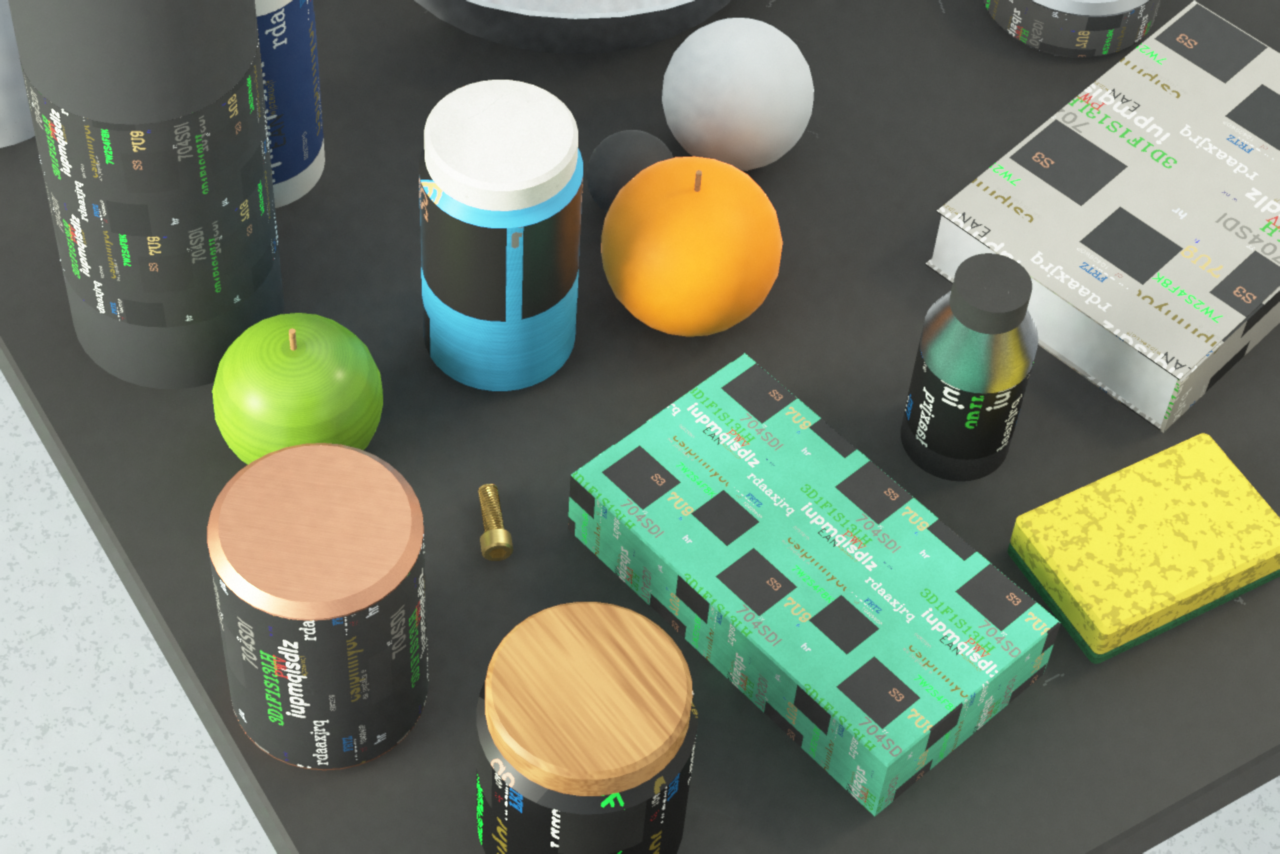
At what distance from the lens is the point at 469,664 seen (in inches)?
37.60

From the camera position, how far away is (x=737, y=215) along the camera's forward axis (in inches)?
39.91

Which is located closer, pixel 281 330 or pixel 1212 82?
pixel 281 330

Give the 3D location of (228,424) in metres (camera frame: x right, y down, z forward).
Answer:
(-0.160, -0.001, 0.971)

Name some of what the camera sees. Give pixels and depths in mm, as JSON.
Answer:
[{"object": "book", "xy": [1145, 216], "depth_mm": 1067}, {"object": "jar", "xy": [500, 234], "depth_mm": 952}]

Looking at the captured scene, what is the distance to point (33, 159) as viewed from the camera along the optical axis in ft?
3.614

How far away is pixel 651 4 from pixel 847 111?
109 millimetres

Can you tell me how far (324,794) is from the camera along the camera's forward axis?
0.918 m

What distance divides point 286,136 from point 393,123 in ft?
0.252

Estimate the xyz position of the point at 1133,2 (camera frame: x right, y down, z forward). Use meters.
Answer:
(0.227, -0.195, 1.151)

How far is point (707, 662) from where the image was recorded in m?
0.961

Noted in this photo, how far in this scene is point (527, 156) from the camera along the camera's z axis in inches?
37.21

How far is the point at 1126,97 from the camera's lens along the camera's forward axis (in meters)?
1.110

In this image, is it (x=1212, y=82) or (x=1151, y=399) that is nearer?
(x=1151, y=399)

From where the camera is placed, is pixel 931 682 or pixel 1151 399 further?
pixel 1151 399

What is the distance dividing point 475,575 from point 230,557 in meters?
0.153

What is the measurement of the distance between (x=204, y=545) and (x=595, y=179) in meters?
0.235

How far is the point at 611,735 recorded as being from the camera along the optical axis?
82.8 cm
